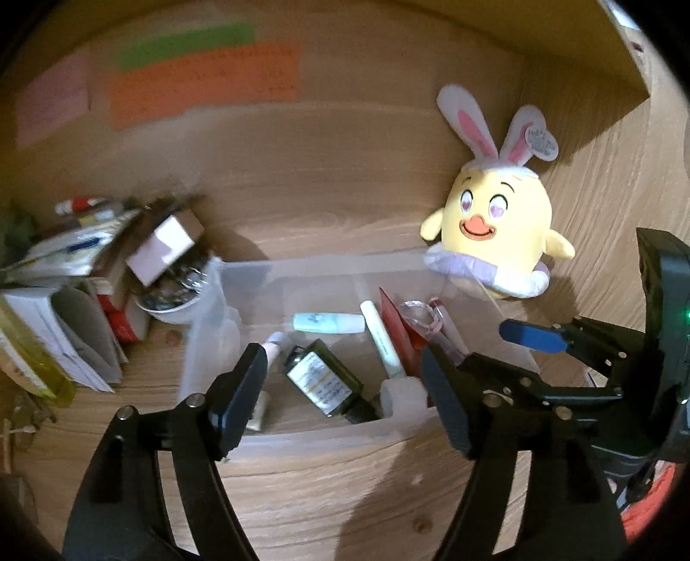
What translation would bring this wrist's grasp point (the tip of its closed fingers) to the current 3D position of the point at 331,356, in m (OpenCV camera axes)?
(-0.010, 0.024, 0.065)

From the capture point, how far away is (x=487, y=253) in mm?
265

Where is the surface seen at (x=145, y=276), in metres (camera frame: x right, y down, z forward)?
(-0.195, -0.002, 0.205)

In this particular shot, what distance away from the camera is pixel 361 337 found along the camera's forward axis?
0.27 m

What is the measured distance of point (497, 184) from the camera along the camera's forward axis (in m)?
0.25

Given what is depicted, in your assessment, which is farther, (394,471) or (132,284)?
(132,284)

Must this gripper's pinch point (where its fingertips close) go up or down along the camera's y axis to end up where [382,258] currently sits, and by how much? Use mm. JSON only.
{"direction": "up", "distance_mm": 55}

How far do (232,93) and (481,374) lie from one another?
32.2 centimetres

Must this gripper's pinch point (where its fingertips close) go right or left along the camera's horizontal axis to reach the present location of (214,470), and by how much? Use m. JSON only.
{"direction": "left", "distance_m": 0.032}

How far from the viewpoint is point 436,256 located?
276 mm

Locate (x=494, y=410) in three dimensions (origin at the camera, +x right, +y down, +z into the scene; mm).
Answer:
(47, 41, 66)

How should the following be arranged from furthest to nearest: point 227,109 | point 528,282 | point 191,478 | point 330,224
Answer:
1. point 330,224
2. point 528,282
3. point 227,109
4. point 191,478

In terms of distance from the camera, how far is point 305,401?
0.701 ft

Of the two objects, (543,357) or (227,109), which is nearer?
(227,109)

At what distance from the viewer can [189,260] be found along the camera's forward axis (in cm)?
24.3

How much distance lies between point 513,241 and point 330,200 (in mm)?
222

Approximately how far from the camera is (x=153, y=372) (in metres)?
0.21

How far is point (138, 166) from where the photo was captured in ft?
0.67

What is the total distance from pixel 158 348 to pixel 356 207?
296mm

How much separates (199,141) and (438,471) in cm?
38.3

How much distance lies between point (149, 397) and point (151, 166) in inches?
9.39

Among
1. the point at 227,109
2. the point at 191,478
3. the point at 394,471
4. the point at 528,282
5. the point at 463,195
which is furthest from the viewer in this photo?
the point at 463,195

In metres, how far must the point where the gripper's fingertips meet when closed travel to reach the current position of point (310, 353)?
0.06

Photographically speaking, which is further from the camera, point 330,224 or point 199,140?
point 330,224

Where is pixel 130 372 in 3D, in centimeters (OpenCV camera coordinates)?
(-22.9, 9.9, 20.0)

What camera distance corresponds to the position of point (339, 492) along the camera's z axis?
0.504 ft

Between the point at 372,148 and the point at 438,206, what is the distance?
147 mm
